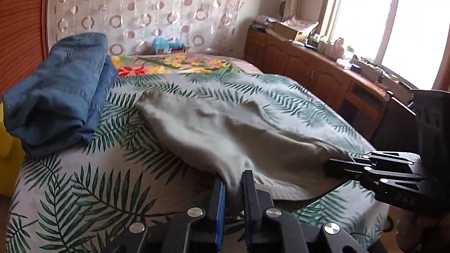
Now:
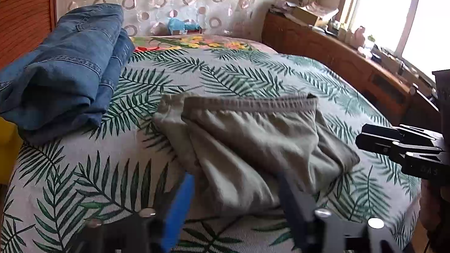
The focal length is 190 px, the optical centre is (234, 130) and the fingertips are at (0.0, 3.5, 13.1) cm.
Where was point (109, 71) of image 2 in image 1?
[96, 97]
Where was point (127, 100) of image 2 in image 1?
[111, 121]
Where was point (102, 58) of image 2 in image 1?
[90, 87]
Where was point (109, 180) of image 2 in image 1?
[98, 185]
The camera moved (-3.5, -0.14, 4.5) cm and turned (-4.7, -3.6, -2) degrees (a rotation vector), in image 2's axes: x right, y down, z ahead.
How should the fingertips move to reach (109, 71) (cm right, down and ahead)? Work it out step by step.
Same point in image 1: (96, 97)
Lens distortion: too large to triangulate
Depth by eye ≈ 20.4 cm
Right of the camera ≈ -16.7 cm
Down from the camera ≈ -7.9 cm
Offset = (right, down, depth) - fingertips = (-16.7, -7.9, 20.4) - (0.0, 3.5, 13.1) = (-16.7, -11.4, 7.3) cm
Between the fingers? no
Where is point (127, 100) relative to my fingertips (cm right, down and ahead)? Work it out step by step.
Same point in image 1: (111, 121)
Lens distortion: too large to triangulate
Depth by eye ≈ 22.0 cm
Right of the camera ≈ -14.2 cm
Down from the camera ≈ -4.1 cm
Offset = (right, down, depth) - fingertips = (-14.2, -4.1, 22.0) - (0.0, 3.5, 13.1) = (-14.2, -7.6, 8.9) cm
Between the fingers? no
